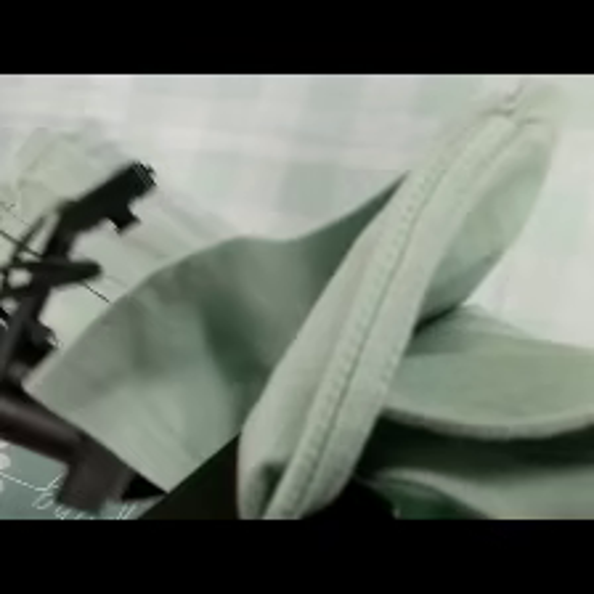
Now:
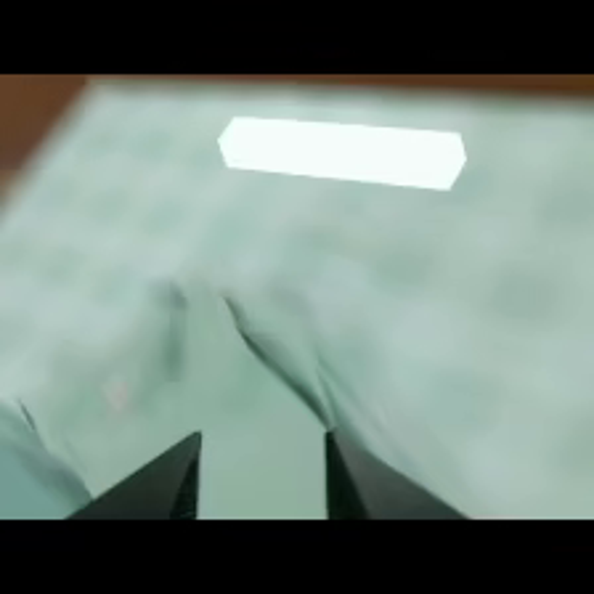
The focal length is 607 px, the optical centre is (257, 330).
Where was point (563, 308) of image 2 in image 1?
[273, 91]
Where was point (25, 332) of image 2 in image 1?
out of view
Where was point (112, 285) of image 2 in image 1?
out of view
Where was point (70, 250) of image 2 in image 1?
out of view
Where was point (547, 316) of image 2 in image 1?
[264, 99]
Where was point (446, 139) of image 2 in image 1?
out of view
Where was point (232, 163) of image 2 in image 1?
out of view
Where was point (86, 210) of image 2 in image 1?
out of view
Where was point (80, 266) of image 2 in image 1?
out of view
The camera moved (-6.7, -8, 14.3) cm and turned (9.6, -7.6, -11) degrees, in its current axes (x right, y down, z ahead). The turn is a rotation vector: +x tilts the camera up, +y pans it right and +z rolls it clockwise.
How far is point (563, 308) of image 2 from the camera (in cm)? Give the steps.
In image 1: (273, 91)
Lens distortion: small
Without the rotation = (273, 91) rotated by (-9.6, 7.6, 11) degrees = (386, 213)
Shift in x = 386 - 563 = -177 px
Pixels from centre = 386 - 257 = 129 px
Depth = (focal length * move right - pixels from centre * move ahead) / shift = (607 * (-6.7) - 129 * 14.3) / (-177) = (-4066.9 - 1844.7) / (-177) = -5911.6 / (-177) = 33.4 cm
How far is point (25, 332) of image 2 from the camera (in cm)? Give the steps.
In image 1: out of view, so can't triangulate
Depth ≈ 56.8 cm
